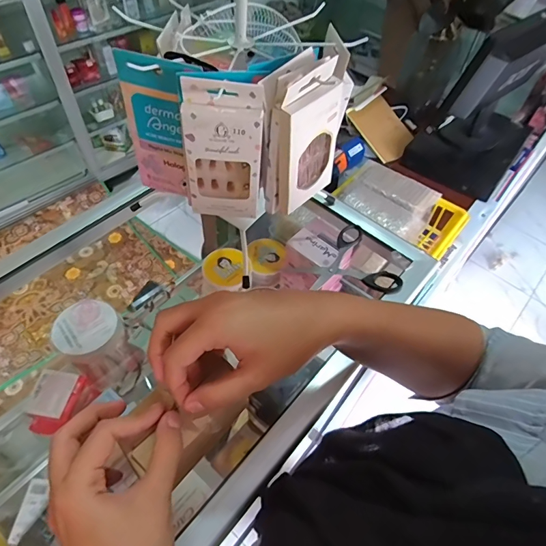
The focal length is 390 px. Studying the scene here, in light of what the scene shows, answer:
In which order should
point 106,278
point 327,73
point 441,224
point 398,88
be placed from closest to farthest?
1. point 327,73
2. point 441,224
3. point 398,88
4. point 106,278

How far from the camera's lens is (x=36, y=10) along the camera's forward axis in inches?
52.93

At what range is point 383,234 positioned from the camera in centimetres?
53.5

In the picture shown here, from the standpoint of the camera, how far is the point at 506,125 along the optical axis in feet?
3.31

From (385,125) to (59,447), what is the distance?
102.4cm

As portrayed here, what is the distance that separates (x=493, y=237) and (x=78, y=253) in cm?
194.5

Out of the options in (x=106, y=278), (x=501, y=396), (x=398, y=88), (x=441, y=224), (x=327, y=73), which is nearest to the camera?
(x=501, y=396)

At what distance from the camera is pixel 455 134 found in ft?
3.26

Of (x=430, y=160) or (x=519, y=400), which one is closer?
(x=519, y=400)

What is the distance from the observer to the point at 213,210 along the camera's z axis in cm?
41.3

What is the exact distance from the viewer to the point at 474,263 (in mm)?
1775

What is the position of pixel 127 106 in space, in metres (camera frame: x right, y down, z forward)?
(-0.136, -0.156, 0.366)

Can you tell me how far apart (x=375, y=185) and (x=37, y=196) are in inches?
61.02

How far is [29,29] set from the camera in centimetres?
138.3

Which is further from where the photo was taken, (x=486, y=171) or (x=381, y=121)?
(x=381, y=121)

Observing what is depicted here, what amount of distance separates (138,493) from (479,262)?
72.91 inches

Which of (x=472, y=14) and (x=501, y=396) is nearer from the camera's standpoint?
(x=501, y=396)

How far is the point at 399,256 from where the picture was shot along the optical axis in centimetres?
51.2

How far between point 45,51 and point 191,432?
65.94 inches

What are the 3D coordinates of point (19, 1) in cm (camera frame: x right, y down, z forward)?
(-84.1, -90.2, 129.9)

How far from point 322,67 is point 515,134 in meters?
0.93

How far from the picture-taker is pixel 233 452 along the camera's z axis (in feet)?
1.80

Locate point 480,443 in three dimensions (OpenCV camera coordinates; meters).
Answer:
(0.128, 0.106, 0.243)
